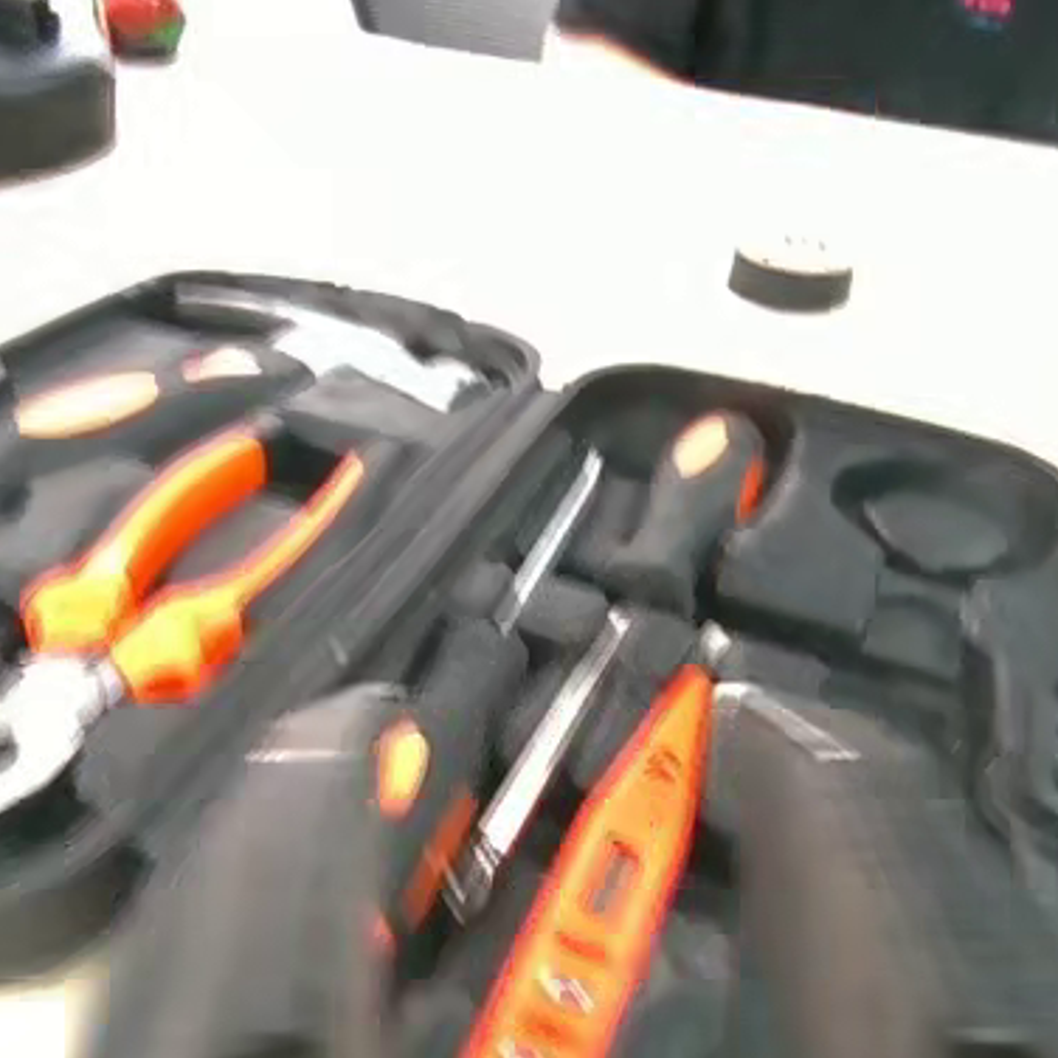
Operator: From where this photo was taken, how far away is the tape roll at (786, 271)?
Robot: Somewhere near 0.439 m.
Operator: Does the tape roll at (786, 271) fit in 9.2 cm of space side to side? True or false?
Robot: True.
